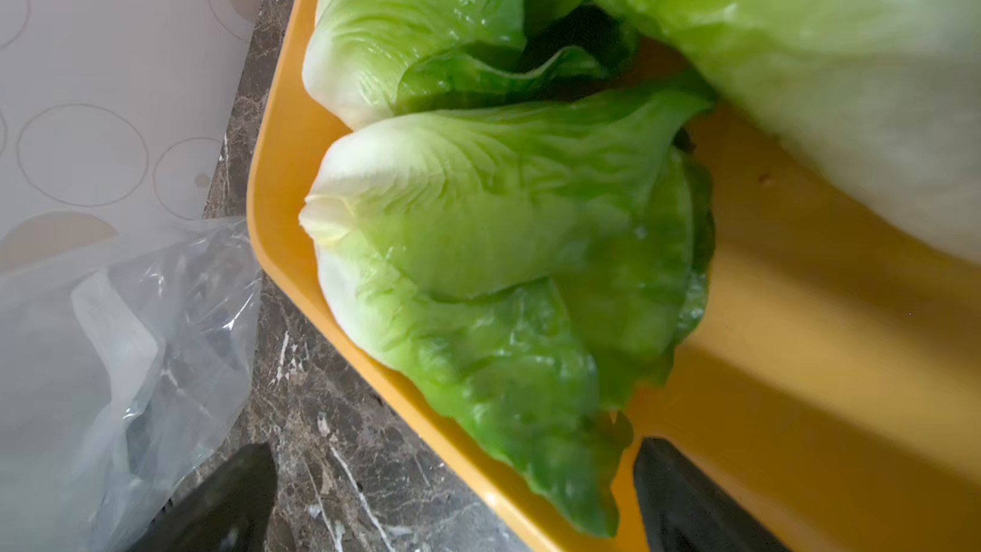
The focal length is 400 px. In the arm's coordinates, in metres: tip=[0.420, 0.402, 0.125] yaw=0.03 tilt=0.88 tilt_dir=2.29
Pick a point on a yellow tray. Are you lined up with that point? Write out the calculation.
Yellow tray: at (844, 400)
Going straight down, the gripper lands at: (493, 445)
Gap right in the picture ≈ 0.078 m
Gap up in the picture ≈ 0.008 m
Picture right, in the arm's axes = (cos(yaw), sin(yaw)) = (cos(0.03), sin(0.03)) = (1.000, 0.030)
Picture up, in the arm's axes = (-sin(yaw), cos(yaw)) = (-0.030, 1.000)
Move = gap right * picture right + gap up * picture up = 0.078 * (1.000, 0.030) + 0.008 * (-0.030, 1.000) = (0.078, 0.010) m
New position = tip + move = (0.420, 0.402) + (0.078, 0.010) = (0.498, 0.412) m
Distance to move = sqrt(0.078^2 + 0.010^2) = 0.079 m
Lined up (within 0.02 m)? 0.079 >= 0.02, so no
